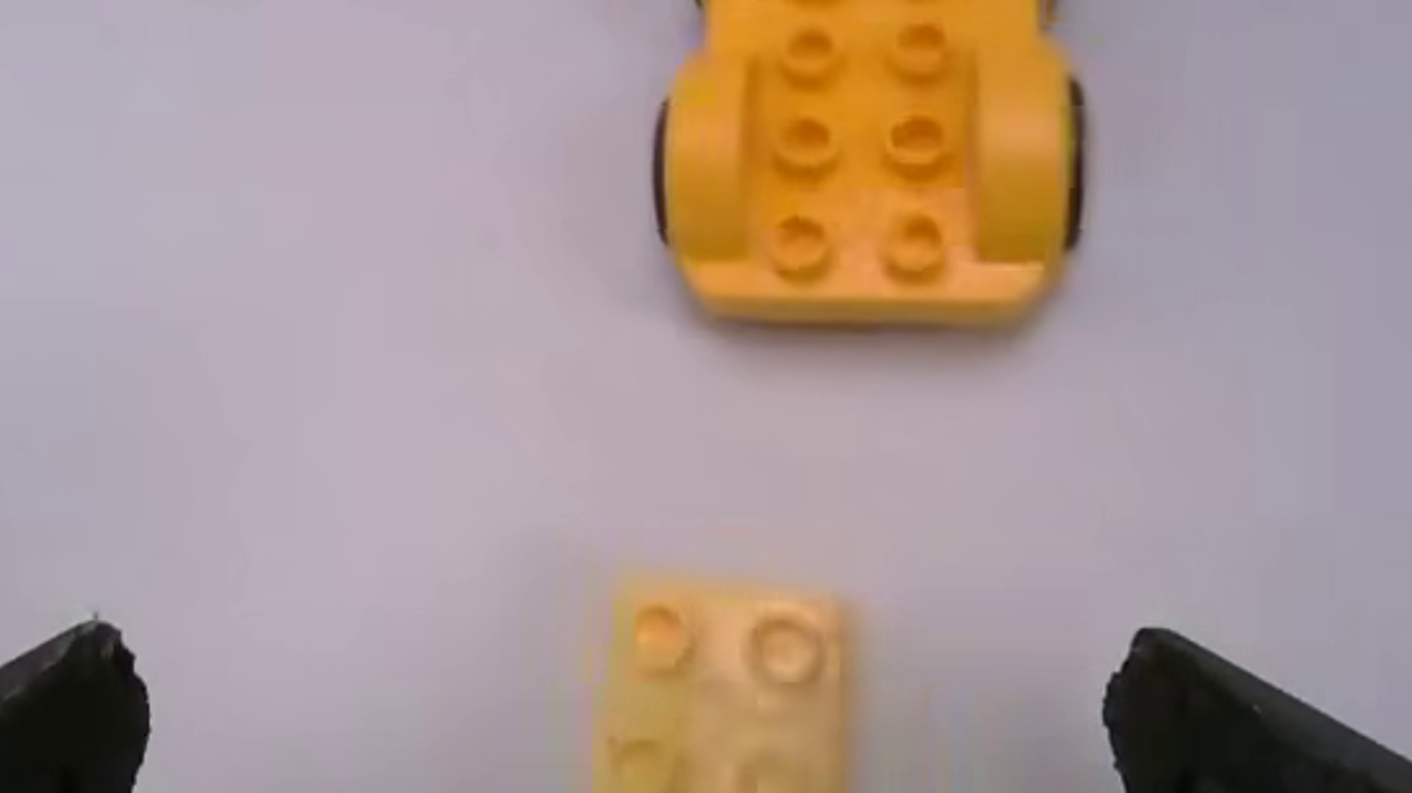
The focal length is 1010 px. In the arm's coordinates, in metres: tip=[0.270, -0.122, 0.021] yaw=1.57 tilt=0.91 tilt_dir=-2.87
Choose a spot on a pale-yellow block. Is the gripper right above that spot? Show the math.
Pale-yellow block: at (720, 789)
Going straight down, the gripper lands at: (716, 701)
Gap right in the image ≈ 0.000 m
Gap up in the image ≈ -0.010 m
Image right, in the arm's axes = (cos(yaw), sin(yaw)) = (cos(1.57), sin(1.57)) = (0.001, 1.000)
Image up, in the arm's axes = (-sin(yaw), cos(yaw)) = (-1.000, 0.001)
Move = gap right × image right + gap up × image up = 0.000 × (0.001, 1.000) + (-0.010) × (-1.000, 0.001) = (0.010, 0.000) m
Target = tip + move = (0.270, -0.122) + (0.010, 0.000) = (0.280, -0.122) m
Distance to move = √(0.010² + 0.000²) = 0.010 m
Lined up (within 0.02 m)? 0.010 < 0.02, so yes
